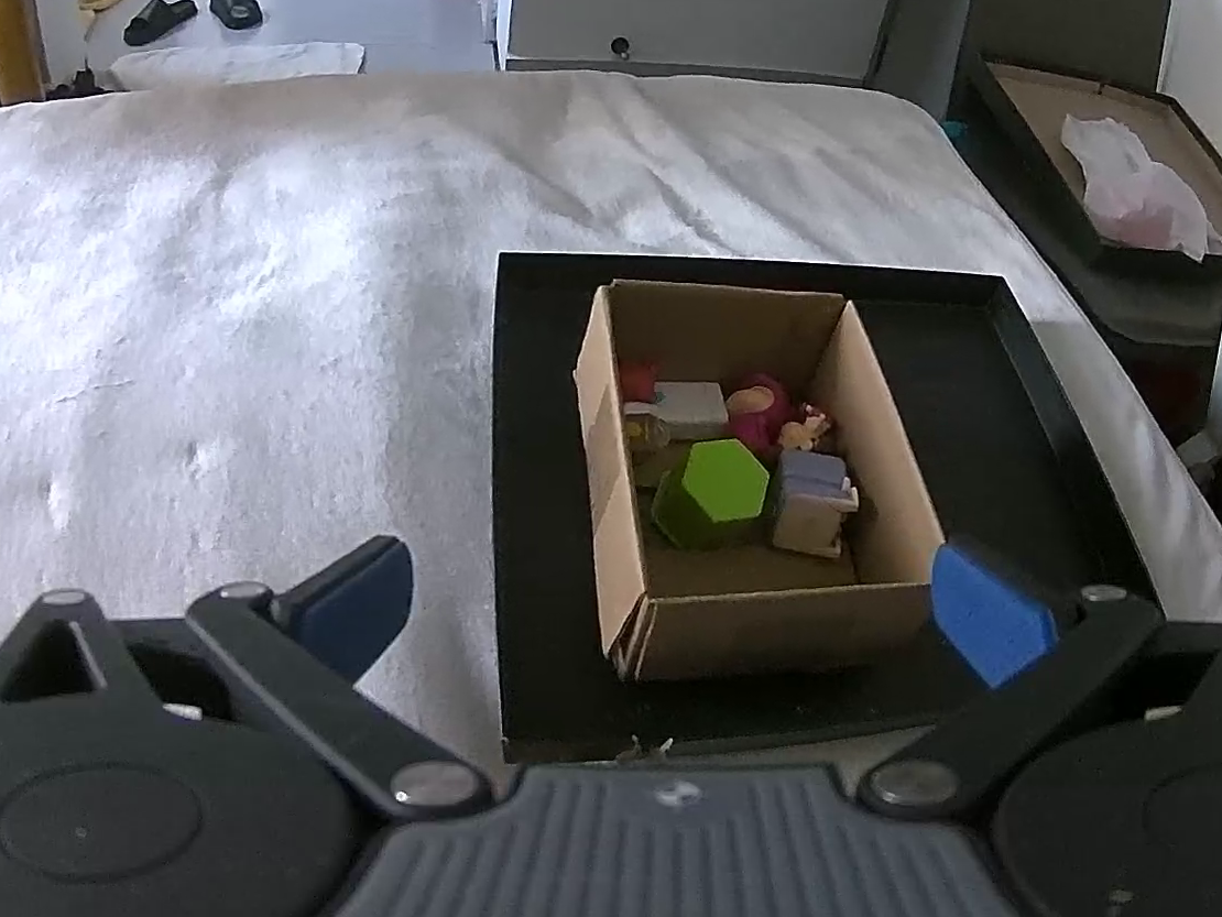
**Quick one: the white bed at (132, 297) or the flat box at (1103, 166), which is farther out from the camera?**
flat box

**Who's closer to the camera, the white block at (691, 405) or the black tray?**
white block

**What's the actual width across the green hexagonal block at (716, 491)? Answer in centimeters. Leave out the unit.**
6.8

**How far into the scene is the pale lilac block at (813, 494), counting from the camera? Answer in centimeters. Leave out the unit.**
44.9

